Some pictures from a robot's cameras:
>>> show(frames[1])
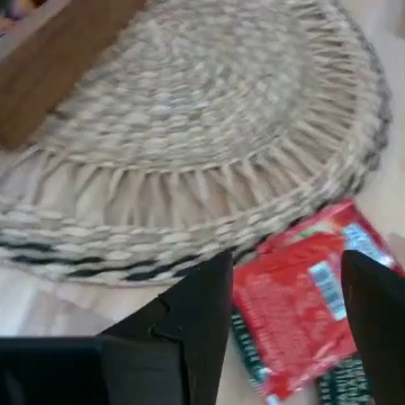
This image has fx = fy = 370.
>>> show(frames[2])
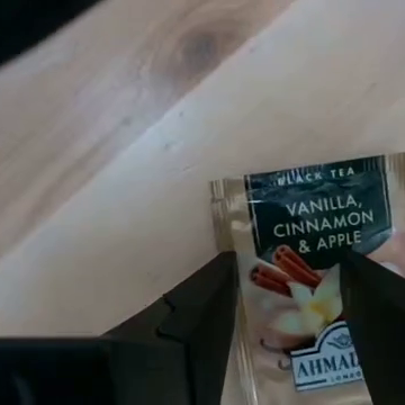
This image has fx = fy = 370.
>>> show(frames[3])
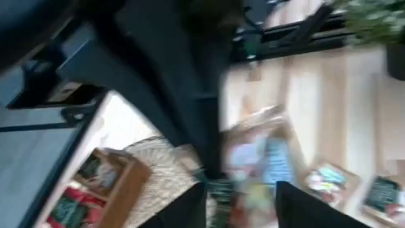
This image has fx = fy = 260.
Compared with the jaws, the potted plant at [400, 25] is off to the right.
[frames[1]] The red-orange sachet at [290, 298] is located eighty-five millimetres from the end effector's fingertips.
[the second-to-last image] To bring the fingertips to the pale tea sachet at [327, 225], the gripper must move eleven millimetres right, twelve millimetres up and five millimetres forward.
